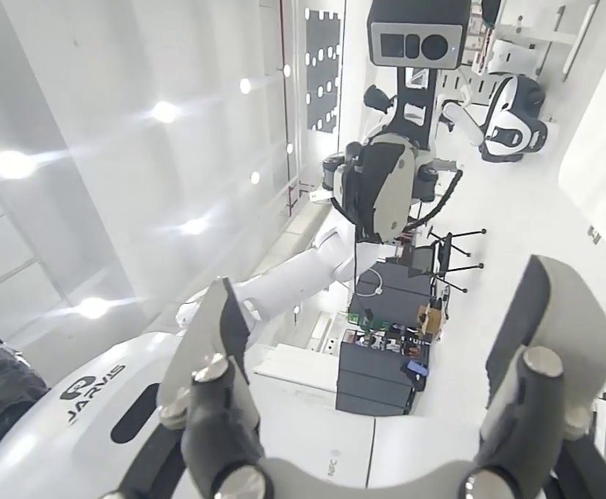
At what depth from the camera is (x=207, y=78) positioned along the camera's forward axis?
593.4 centimetres

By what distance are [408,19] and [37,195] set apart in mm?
5301

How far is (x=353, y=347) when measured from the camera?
198.52 inches

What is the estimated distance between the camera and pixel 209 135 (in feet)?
20.038

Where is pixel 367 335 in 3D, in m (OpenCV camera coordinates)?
(1.054, 1.365, 4.967)

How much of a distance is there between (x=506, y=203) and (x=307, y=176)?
231.80 inches

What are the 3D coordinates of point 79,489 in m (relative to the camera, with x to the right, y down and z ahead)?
(-0.204, 0.229, 0.349)

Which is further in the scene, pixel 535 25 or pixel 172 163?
pixel 172 163

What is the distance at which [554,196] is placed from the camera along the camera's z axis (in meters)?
1.870

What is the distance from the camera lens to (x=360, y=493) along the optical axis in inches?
2.24

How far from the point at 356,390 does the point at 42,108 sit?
17.827 ft

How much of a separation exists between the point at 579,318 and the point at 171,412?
104 millimetres

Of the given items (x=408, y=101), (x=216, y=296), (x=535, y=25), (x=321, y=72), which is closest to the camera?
(x=216, y=296)

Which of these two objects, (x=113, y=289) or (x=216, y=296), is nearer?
(x=216, y=296)

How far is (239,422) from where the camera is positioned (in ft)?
0.252

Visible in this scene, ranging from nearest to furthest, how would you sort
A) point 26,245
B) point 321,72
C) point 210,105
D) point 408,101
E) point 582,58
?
1. point 408,101
2. point 582,58
3. point 26,245
4. point 210,105
5. point 321,72

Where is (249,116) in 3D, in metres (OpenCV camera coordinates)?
(-0.939, -2.553, 6.815)

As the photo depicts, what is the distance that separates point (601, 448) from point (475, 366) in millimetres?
1793

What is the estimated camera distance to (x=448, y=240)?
3.594 metres

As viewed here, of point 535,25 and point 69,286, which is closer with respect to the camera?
point 535,25

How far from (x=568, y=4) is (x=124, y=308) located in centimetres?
618.5

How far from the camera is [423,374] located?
4519 mm

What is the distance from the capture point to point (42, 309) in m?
4.836
